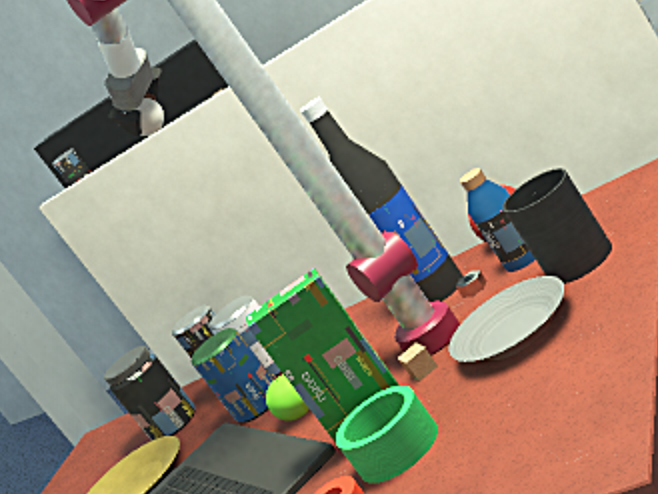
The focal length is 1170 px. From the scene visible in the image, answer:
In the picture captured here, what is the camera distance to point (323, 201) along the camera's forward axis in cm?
134.2

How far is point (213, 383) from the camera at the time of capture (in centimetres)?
154.3

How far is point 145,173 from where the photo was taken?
2.04m

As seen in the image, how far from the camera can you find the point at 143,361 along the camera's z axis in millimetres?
1675

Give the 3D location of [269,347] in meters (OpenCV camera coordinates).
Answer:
(-0.064, 0.106, 1.249)

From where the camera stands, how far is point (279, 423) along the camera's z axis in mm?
1496

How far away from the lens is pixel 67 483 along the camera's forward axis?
180.9 cm

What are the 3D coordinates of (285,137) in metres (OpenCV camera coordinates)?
(-0.049, -0.123, 1.319)

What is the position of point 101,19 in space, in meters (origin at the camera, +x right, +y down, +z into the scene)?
(-0.299, -0.299, 1.549)

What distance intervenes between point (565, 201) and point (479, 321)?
170mm

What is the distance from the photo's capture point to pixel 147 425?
5.544 ft

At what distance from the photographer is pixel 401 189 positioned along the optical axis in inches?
58.57

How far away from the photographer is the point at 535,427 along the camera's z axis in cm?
110.4
